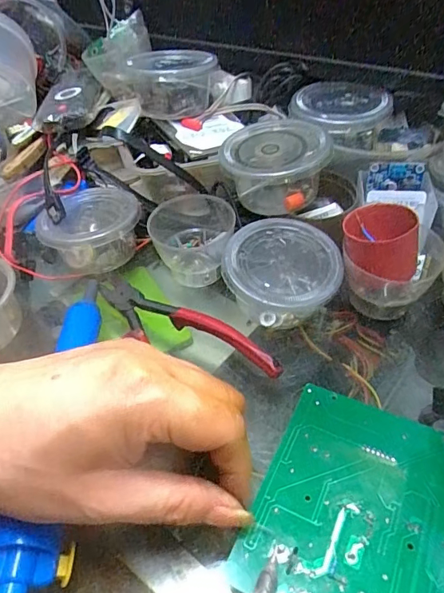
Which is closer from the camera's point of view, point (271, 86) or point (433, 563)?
point (433, 563)

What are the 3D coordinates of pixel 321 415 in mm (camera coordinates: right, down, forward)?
(55, 66, 250)

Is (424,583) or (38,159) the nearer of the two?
(424,583)

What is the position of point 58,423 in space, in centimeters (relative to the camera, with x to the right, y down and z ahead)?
(-6.2, 4.8, 17.0)

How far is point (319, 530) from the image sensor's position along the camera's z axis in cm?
20.6

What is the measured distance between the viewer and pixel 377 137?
0.366 m

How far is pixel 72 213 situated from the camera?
353mm

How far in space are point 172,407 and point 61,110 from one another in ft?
0.985

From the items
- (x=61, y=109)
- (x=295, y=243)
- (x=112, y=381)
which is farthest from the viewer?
(x=61, y=109)

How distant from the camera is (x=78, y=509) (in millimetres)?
179

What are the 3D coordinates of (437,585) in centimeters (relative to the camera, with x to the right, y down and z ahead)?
(9.1, 12.2, 18.9)

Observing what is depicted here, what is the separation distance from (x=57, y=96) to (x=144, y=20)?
103 millimetres

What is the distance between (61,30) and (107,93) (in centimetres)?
12.9

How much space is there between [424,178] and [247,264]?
15.2cm

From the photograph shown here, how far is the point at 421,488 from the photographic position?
217 millimetres

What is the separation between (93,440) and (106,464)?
0.56 inches

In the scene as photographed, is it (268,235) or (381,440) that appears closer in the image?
(381,440)

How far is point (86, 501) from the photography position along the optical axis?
0.178 meters

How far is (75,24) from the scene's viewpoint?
0.464 m

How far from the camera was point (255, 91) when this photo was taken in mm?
418

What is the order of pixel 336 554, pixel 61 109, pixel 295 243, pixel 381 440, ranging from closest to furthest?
pixel 336 554, pixel 381 440, pixel 295 243, pixel 61 109

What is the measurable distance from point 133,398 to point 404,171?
0.266 meters

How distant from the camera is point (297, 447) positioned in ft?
0.771
